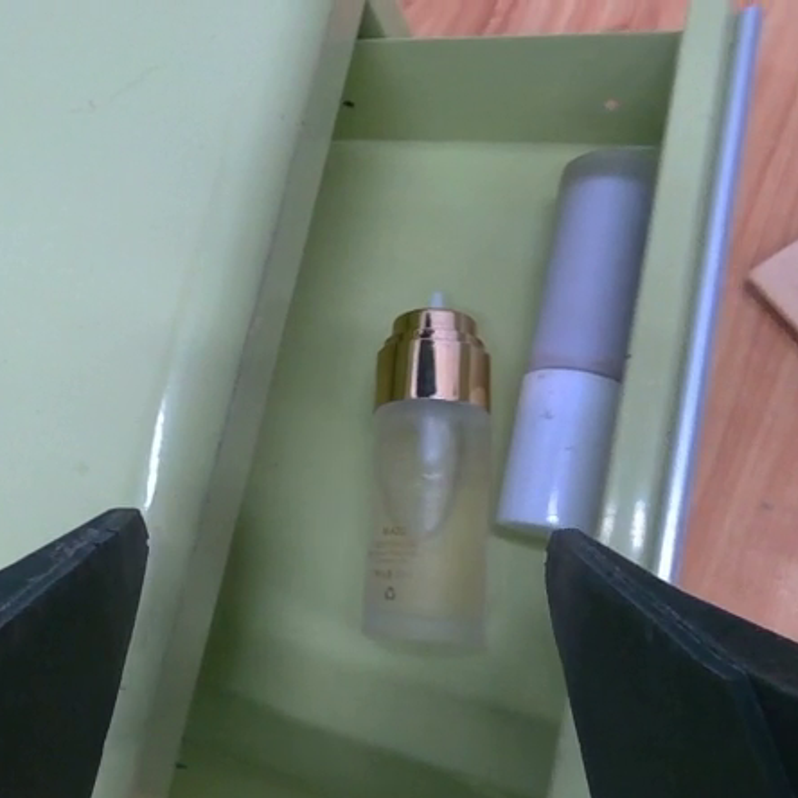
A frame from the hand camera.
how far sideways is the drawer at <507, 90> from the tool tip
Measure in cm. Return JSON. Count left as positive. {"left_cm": -4.9}
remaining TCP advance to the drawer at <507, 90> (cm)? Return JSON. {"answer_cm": 16.5}
